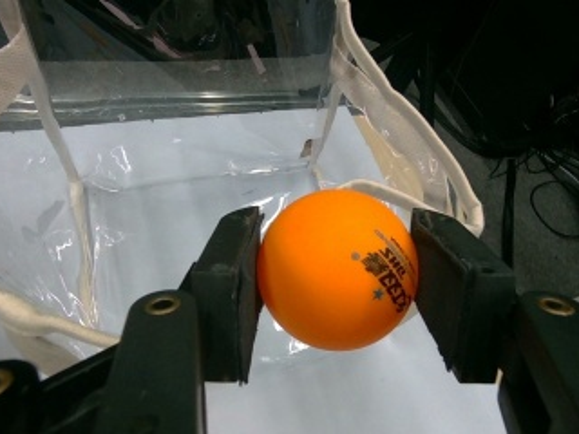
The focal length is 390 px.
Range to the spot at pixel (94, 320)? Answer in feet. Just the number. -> 1.0
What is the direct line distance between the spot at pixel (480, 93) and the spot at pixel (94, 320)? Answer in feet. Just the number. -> 4.8
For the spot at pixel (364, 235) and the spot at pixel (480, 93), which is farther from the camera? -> spot at pixel (480, 93)
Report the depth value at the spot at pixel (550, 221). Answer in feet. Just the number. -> 4.7
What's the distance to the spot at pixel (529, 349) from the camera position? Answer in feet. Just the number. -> 0.2
